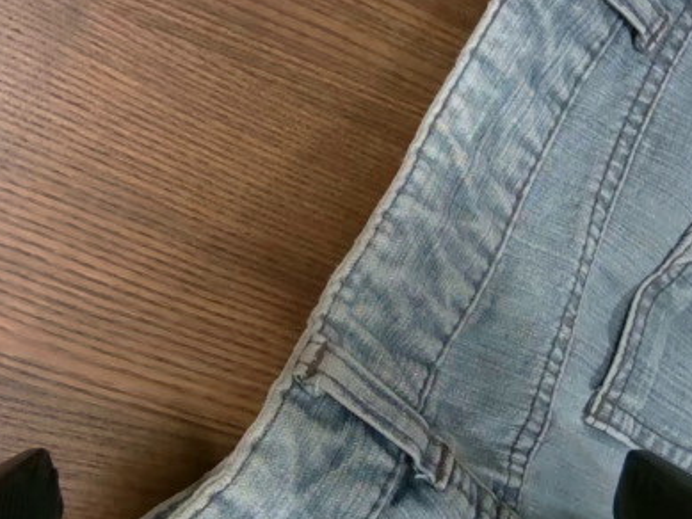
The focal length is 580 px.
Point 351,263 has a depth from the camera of 175 millimetres.
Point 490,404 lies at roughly 195 millimetres from the camera.
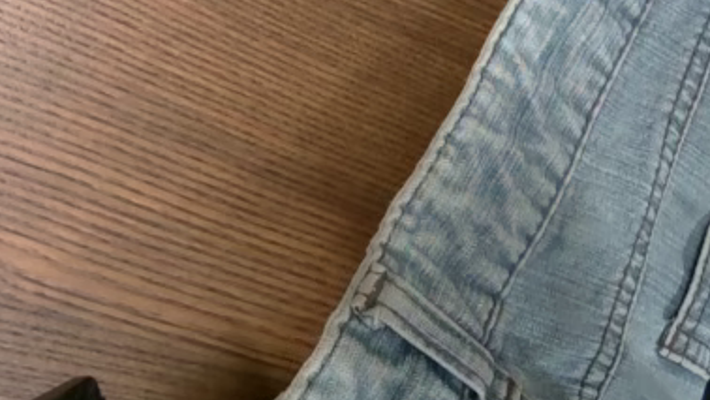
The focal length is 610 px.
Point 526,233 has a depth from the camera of 184 millimetres.
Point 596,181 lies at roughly 189 millimetres from the camera.
